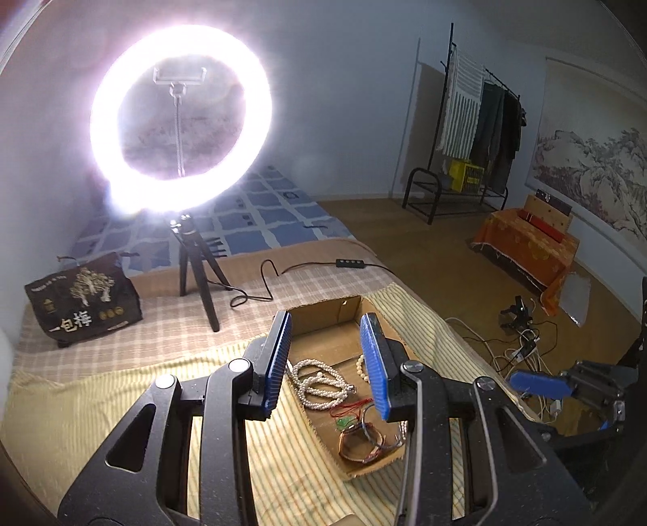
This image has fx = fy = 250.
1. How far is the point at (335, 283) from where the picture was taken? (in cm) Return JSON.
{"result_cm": 55.2}
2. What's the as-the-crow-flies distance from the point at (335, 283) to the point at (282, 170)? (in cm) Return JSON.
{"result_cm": 134.2}
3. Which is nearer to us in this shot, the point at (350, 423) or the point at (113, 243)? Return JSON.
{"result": "point at (350, 423)"}
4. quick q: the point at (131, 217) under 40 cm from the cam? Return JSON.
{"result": false}
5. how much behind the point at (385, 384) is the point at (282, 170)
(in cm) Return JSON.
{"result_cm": 160.6}
